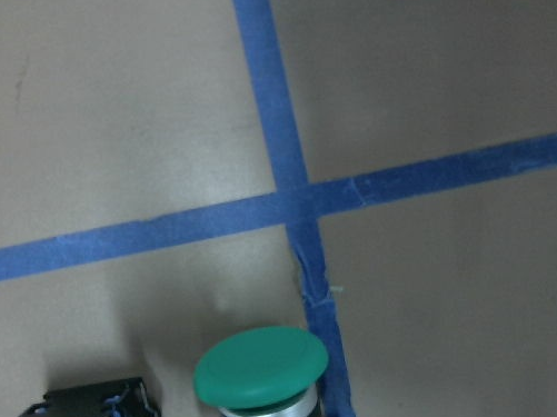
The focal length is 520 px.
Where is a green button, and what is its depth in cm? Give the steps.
Pixel: (257, 368)
Edge pixels: (195, 385), (325, 349)
Apparent size = √((325 − 195)² + (385 − 349)²) = 135 px
Physical size ≈ 3.8 cm
Distance from the camera = focal length × physical size ÷ apparent size = 520 × 3.8 ÷ 135 = 14.6 cm
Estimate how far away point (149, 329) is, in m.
0.167
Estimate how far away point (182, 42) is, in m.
0.147
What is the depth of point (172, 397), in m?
0.173
